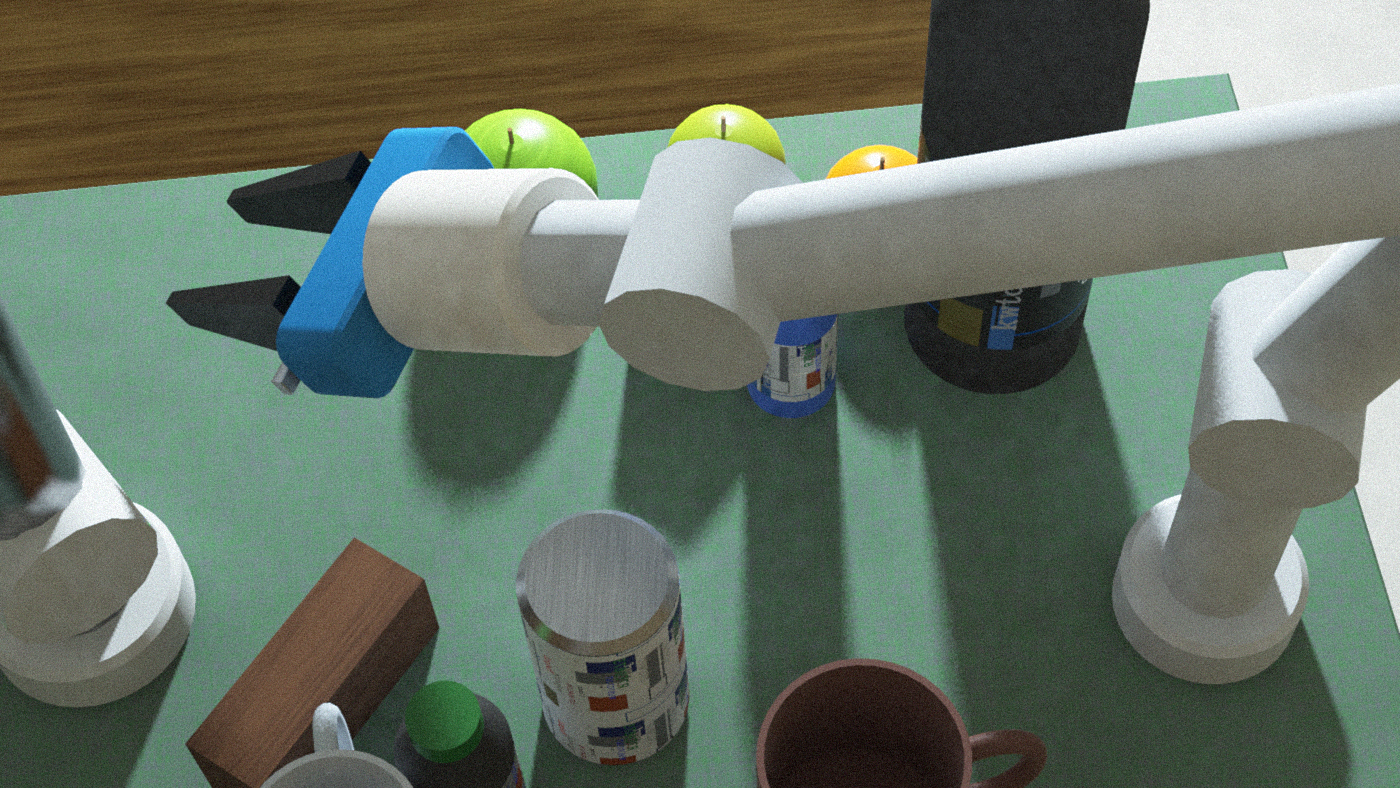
(1) Compared with the mug seen at (880, 734), is pixel (552, 275) farther from the camera?
A: No
B: Yes
Solution: A: No
(2) How far from the camera would you say the bottle seen at (455, 741) is?
A: 84.1cm
B: 53.1cm
Solution: A: 84.1cm
(3) camera to the can seen at (605, 635) distance pls
A: 52.2cm
B: 84.1cm
C: 32.4cm
D: 20.1cm
Solution: B: 84.1cm
(4) How far into the scene is pixel (646, 266), counting from the camera?
A: 74.8cm
B: 156.5cm
Solution: A: 74.8cm
(5) Report the point-to-point distance between the can seen at (605, 635) and the mug seen at (880, 734).
A: 22.9cm
B: 35.2cm
C: 54.0cm
D: 15.0cm
Solution: D: 15.0cm
(6) How much distance separates the camera from pixel (1392, 131)?
A: 66.2cm
B: 106.6cm
Solution: A: 66.2cm
(7) Estimate the distance between the camera and pixel (774, 69).
A: 666.0cm
B: 318.1cm
C: 1394.0cm
D: 152.0cm
Solution: D: 152.0cm
(8) How far is pixel (1392, 131) to the bottle seen at (455, 741)?
A: 42.1cm
B: 8.8cm
C: 19.3cm
D: 4.1cm
Solution: A: 42.1cm
